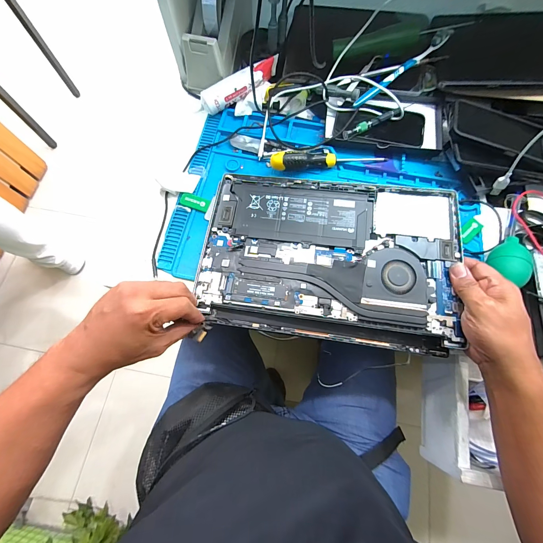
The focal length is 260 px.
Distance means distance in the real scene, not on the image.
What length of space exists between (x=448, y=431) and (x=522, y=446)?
10.1 cm

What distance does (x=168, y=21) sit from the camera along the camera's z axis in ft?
1.362

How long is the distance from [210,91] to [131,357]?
42.7cm

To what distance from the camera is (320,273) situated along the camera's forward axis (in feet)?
1.186

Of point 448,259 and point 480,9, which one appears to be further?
point 480,9

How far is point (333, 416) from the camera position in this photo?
0.474 meters

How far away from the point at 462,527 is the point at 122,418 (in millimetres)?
1249

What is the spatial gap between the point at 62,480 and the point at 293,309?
121.4cm

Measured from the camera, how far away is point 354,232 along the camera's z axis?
0.378m

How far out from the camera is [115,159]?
1.656 meters

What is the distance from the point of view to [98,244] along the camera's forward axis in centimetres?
121.1

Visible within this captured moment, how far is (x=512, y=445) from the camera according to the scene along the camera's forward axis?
0.954ft

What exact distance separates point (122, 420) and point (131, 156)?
1.545m

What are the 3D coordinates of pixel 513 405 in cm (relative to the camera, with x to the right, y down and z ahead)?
(26.2, 14.5, 28.6)

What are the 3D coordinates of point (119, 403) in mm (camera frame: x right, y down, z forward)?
(-589, 512, 1022)

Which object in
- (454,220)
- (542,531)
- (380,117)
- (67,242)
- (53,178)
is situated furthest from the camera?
(53,178)

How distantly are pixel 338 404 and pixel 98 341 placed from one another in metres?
0.403

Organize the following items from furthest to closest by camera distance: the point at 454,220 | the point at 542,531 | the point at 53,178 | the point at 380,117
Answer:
the point at 53,178 > the point at 380,117 > the point at 454,220 > the point at 542,531

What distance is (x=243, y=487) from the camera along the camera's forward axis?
0.233 metres

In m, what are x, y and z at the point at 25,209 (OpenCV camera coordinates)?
(-1.168, -0.294, 1.253)

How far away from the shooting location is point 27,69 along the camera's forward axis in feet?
3.836

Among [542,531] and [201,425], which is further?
[201,425]

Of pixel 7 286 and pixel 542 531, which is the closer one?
pixel 542 531
